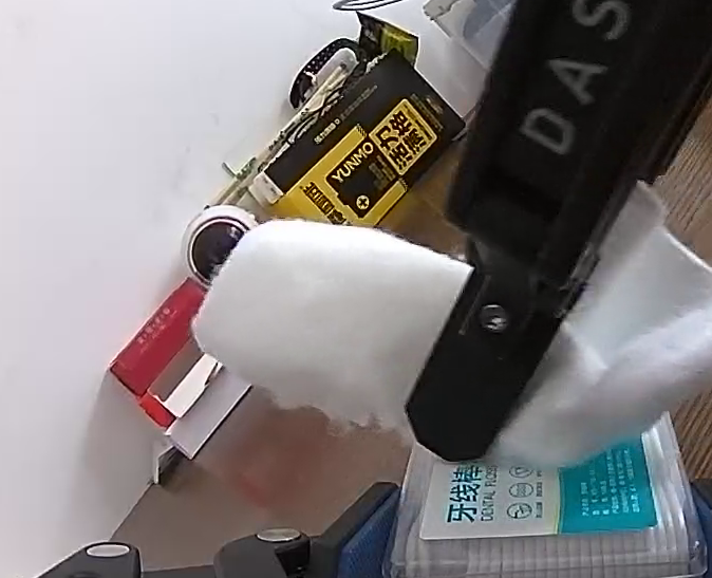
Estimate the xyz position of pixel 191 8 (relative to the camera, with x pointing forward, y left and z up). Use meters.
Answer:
(0.771, 0.179, 0.283)

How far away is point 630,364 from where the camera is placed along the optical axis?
0.125 metres

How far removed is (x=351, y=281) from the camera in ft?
0.544

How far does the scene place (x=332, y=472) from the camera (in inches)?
14.27

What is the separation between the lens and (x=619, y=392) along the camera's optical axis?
124 mm

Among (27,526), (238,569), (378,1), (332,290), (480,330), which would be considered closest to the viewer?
(238,569)

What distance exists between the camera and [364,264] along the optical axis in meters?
0.164

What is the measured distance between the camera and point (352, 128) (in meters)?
0.741

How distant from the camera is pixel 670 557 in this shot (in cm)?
10.7

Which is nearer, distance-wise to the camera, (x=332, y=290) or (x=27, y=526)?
(x=332, y=290)

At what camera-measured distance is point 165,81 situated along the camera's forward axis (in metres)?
0.758

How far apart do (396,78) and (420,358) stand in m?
0.644

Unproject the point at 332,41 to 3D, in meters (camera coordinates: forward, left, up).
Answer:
(0.816, 0.033, 0.260)

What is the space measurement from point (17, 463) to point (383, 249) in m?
0.635

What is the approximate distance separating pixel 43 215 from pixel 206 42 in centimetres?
23.5

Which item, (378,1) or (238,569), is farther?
(378,1)

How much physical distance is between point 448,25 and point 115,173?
0.351 m

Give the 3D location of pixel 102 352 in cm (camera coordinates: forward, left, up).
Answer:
(72.2, 24.2, -5.7)

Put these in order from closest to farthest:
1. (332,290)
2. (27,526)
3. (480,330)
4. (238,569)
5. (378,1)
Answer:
(238,569)
(480,330)
(332,290)
(27,526)
(378,1)

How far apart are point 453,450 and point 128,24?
71.9cm

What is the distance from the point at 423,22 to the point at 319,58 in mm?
120

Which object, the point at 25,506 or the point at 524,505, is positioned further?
the point at 25,506

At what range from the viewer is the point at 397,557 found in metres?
0.124
